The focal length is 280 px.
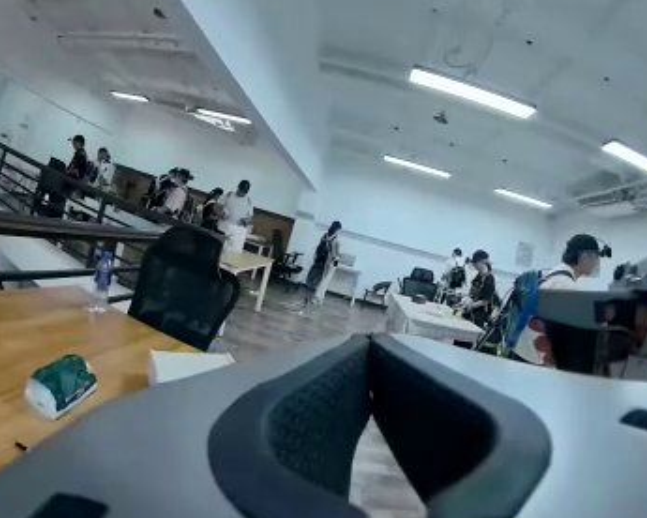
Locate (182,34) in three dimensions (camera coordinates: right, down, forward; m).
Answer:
(-0.889, -1.255, 1.285)

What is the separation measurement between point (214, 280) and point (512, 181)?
615.1 cm

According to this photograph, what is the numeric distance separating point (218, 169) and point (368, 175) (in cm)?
304.2

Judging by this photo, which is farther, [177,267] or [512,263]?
[512,263]

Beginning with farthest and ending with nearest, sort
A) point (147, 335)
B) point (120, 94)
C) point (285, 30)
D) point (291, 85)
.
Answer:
point (120, 94), point (291, 85), point (285, 30), point (147, 335)

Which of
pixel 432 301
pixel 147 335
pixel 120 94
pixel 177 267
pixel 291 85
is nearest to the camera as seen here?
pixel 147 335

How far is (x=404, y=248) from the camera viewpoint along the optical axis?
5555 millimetres

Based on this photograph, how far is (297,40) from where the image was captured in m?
2.373

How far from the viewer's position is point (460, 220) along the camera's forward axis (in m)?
5.413

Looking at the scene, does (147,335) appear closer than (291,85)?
Yes

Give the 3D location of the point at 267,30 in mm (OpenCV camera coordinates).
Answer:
(-524, -1796, 1830)

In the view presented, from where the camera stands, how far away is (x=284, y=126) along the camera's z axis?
118.72 inches

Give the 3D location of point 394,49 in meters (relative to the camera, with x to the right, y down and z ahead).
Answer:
(0.795, -2.485, 2.712)

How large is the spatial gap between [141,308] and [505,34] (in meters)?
3.688

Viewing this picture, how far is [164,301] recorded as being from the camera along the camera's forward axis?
4.141 feet

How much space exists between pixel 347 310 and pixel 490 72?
4.523 meters

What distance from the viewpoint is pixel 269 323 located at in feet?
11.921

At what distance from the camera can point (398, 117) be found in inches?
163.79

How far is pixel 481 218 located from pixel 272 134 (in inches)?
184.27

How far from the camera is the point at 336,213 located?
18.419 feet

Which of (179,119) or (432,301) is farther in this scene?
(179,119)

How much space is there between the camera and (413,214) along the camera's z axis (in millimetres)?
5490

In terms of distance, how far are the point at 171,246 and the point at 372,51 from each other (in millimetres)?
3219
